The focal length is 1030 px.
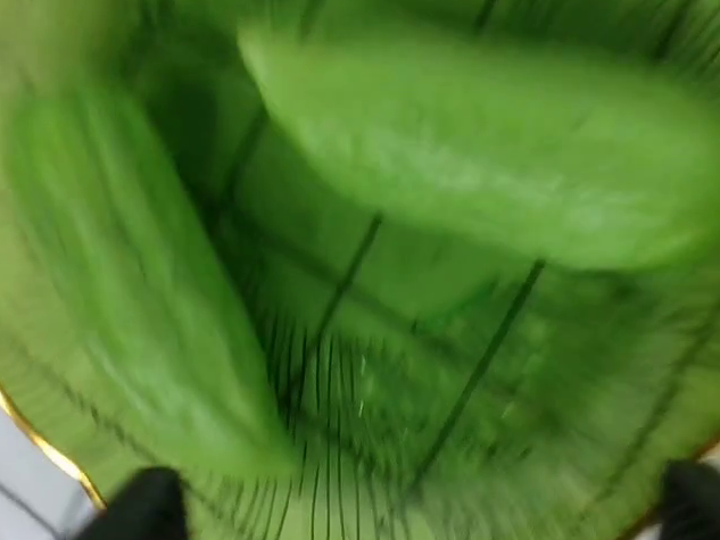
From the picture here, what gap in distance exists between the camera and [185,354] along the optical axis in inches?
10.99

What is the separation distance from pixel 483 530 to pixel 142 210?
0.413 ft

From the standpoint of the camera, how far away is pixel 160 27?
0.326m

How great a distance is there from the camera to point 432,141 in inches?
9.85

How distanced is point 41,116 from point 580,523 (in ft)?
0.611

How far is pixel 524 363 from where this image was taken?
290 millimetres

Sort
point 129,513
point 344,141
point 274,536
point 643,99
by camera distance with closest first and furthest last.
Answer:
point 129,513
point 643,99
point 344,141
point 274,536

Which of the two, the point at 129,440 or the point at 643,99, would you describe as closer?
the point at 643,99

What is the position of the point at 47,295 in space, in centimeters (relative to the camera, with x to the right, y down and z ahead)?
(-9.5, 0.8, 31.5)

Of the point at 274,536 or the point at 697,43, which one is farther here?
the point at 274,536

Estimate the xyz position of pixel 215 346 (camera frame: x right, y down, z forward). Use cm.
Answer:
(-3.9, 2.1, 28.0)

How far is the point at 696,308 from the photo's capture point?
26.2cm

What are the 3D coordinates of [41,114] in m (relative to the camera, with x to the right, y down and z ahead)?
(-0.091, -0.045, 0.299)

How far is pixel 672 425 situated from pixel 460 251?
7.8cm

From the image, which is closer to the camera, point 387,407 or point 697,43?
point 697,43

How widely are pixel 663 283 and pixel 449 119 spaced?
0.245 feet

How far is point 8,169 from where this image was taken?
0.306 m

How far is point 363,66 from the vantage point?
0.841 ft

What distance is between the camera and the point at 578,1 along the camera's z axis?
0.917ft

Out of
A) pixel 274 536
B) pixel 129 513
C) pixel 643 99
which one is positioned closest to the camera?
pixel 129 513

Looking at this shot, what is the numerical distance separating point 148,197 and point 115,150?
0.052 feet

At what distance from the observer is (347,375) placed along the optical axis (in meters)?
0.309
